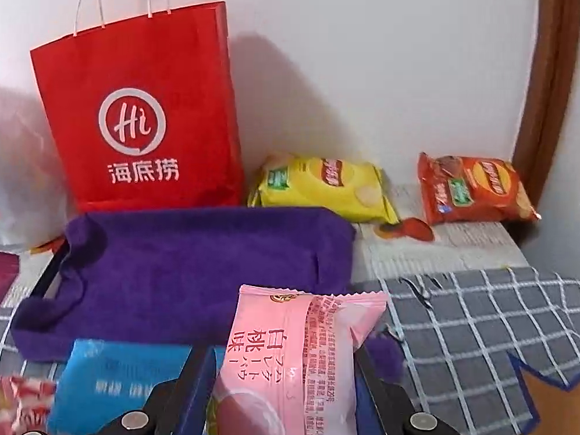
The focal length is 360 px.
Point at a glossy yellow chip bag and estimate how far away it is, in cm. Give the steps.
Position in the image: (351, 189)
Edges: (258, 181), (386, 195)
Size in pixels = sqrt((386 - 258)^2 + (195 - 181)^2) = 129 px
Real size: about 16.7 cm
Depth = focal length * real size / size in pixels = 360 * 16.7 / 129 = 46.6 cm
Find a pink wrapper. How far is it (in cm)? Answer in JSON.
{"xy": [18, 405], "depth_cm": 21.2}
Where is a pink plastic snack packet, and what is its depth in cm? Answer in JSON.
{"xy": [283, 399], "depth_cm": 9.8}
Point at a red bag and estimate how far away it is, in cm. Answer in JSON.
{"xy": [138, 95], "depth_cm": 33.4}
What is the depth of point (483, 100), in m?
0.446
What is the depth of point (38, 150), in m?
0.398
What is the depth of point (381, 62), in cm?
41.9
